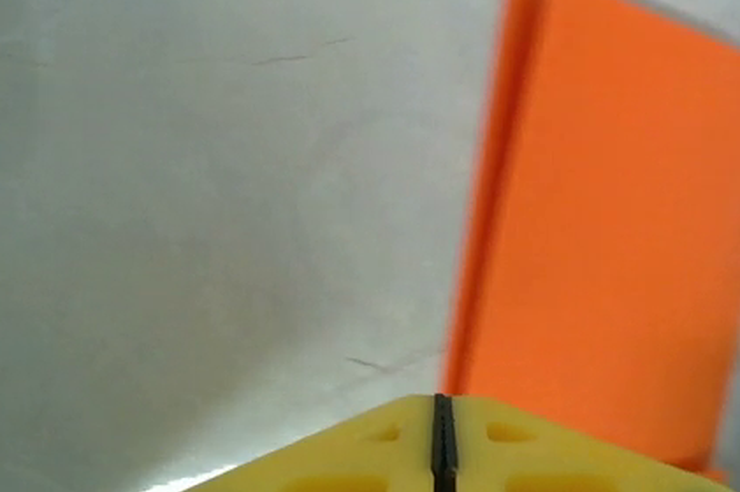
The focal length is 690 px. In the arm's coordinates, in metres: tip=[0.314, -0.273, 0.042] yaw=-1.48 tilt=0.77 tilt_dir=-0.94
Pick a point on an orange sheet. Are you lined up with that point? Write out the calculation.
Orange sheet: pixel (626, 173)
Going straight down, the gripper lands at: (347, 379)
Error right in the image ~ 0.068 m
Error up in the image ~ 0.030 m
Image right, in the arm's axes = (cos(yaw), sin(yaw)) = (cos(-1.48), sin(-1.48)) = (0.091, -0.996)
Image up, in the arm's axes = (-sin(yaw), cos(yaw)) = (0.996, 0.091)
Move = error right * image right + error up * image up = 0.068 * (0.091, -0.996) + 0.030 * (0.996, 0.091) = (0.036, -0.065) m
Target = tip + move = (0.314, -0.273) + (0.036, -0.065) = (0.350, -0.338) m
Length of the move = sqrt(0.036**2 + (-0.065)**2) = 0.074 m
Lined up (within 0.02 m)? 0.074 >= 0.02, so no
